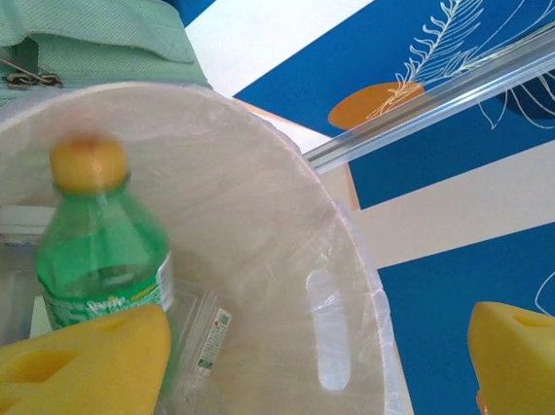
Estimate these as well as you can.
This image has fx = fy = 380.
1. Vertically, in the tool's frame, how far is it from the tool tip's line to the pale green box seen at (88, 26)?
Up by 5.7 cm
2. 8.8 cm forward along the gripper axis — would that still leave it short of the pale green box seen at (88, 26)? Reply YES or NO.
YES
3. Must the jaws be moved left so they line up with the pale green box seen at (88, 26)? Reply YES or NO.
YES
